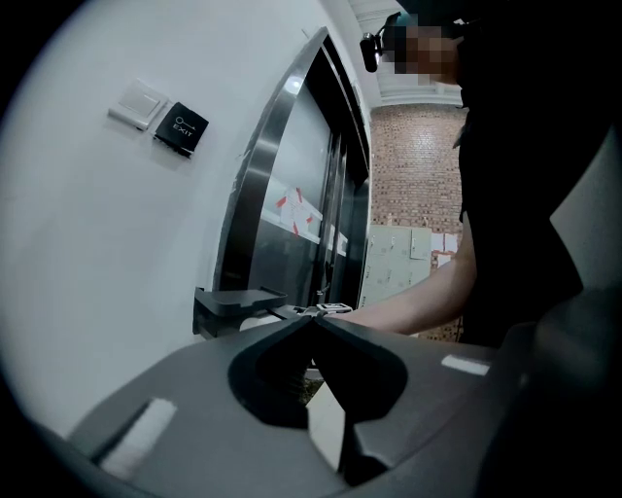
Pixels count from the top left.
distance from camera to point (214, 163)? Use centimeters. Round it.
Maybe 27 cm.
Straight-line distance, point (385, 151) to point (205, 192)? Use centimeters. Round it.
I get 349 cm.
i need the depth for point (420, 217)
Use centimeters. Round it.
Estimated at 213 cm.
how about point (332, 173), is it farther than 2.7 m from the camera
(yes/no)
no
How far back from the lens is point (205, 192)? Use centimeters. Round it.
Roughly 26 cm from the viewpoint.
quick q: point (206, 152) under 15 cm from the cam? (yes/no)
no
